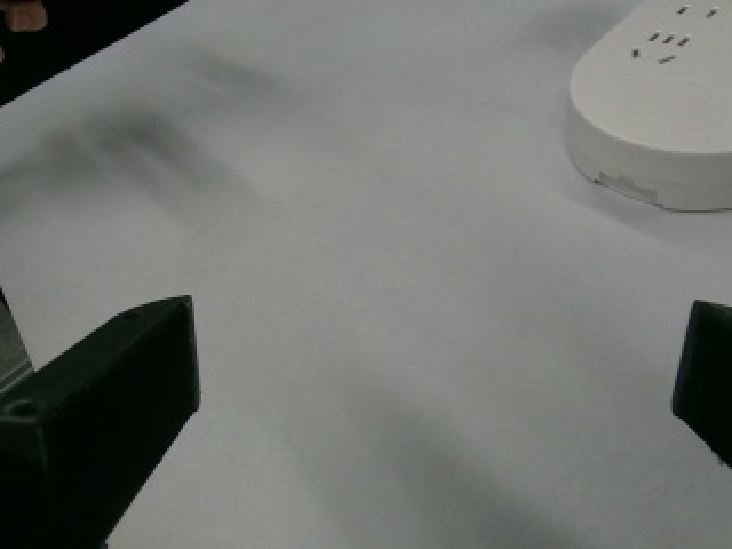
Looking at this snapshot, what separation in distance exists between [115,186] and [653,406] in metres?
0.322

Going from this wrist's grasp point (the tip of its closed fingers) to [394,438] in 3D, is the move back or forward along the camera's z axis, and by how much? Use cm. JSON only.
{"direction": "forward", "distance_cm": 5.9}

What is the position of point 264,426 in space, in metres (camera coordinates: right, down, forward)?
(-0.038, 0.057, 0.189)

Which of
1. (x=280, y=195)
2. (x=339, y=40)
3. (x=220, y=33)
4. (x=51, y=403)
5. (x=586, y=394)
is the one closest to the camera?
(x=51, y=403)

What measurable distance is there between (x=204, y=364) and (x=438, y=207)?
0.413 ft

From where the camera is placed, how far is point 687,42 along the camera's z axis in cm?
20.8

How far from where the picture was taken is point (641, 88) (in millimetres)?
198

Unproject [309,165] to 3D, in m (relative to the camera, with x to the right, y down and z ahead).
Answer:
(-0.031, -0.061, 0.282)

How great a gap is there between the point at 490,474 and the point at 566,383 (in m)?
0.040

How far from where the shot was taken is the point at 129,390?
7.5cm

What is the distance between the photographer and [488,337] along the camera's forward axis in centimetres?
18.4

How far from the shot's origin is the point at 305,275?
0.231m

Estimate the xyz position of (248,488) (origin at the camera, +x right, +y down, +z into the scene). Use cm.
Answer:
(-4.1, 7.5, 17.6)

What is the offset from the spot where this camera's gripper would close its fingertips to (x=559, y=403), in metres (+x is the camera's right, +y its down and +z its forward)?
(0.051, 0.036, 0.050)

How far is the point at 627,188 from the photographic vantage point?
0.201 meters

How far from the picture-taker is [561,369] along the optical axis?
16.9 centimetres

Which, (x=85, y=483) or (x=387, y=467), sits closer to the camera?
(x=85, y=483)

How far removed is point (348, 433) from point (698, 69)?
0.654ft

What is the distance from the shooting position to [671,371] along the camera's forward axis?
0.157 m

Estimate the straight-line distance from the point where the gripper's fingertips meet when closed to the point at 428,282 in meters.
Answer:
0.097

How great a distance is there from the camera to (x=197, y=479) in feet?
0.601

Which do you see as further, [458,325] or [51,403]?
[458,325]

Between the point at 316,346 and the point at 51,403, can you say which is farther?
the point at 316,346

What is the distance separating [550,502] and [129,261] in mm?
235

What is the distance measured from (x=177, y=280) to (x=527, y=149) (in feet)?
0.608

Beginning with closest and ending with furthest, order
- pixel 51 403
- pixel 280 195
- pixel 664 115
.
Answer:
pixel 51 403, pixel 664 115, pixel 280 195

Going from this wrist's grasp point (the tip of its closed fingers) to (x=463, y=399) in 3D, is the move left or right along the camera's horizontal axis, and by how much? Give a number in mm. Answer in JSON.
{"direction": "right", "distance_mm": 21}
